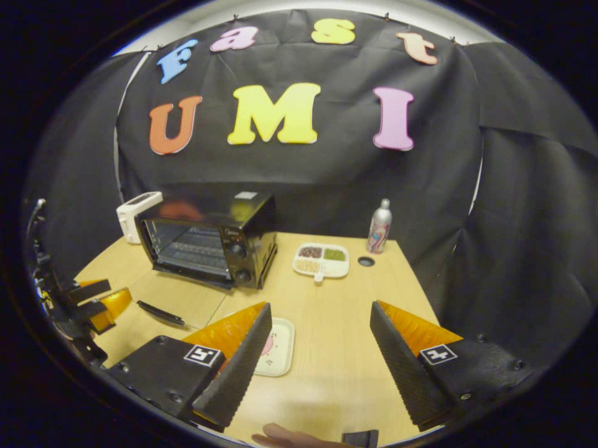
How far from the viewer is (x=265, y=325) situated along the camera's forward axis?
0.124 m

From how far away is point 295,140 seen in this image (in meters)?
0.703

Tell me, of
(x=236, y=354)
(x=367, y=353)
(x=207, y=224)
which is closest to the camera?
(x=236, y=354)

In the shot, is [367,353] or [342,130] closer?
[367,353]

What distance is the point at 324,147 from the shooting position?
0.700 meters

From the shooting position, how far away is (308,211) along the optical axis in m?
0.811

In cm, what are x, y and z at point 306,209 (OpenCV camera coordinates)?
(3.1, -6.7, 80.6)

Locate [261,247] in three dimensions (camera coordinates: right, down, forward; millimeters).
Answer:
(-92, 67, 487)

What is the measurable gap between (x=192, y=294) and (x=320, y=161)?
0.659 metres

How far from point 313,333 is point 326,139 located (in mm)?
704

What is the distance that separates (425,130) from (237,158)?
773mm

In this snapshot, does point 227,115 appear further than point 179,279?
Yes

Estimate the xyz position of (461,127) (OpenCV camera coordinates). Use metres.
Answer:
(0.686, -0.489, 0.551)

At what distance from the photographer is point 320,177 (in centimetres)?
74.7

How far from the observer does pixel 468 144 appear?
0.572 metres

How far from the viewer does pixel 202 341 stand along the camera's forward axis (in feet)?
0.269

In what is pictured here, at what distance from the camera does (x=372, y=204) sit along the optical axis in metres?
0.766

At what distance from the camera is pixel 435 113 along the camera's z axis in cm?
56.0

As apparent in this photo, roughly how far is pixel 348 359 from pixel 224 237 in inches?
14.65

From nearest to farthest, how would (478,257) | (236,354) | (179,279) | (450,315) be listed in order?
(236,354), (179,279), (478,257), (450,315)

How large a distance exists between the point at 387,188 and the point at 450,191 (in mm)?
308

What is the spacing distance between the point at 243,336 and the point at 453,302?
3.350ft

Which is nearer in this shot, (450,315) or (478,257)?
(478,257)
